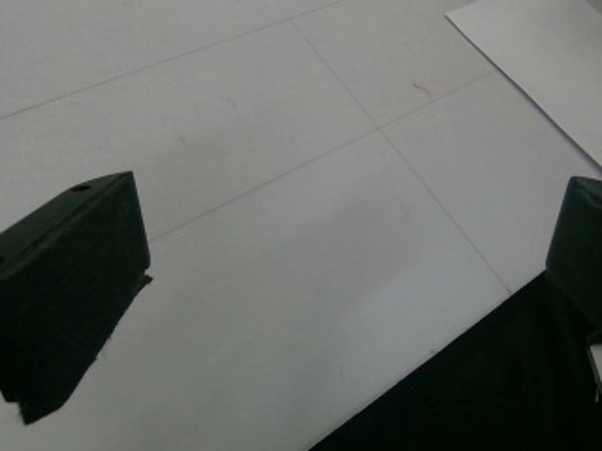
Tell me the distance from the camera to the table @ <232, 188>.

7.7 inches.

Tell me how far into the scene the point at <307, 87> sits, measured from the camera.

8.9 inches.

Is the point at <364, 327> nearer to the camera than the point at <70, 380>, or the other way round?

The point at <70, 380>.

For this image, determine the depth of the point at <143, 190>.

7.6 inches.

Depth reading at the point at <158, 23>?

9.3 inches.

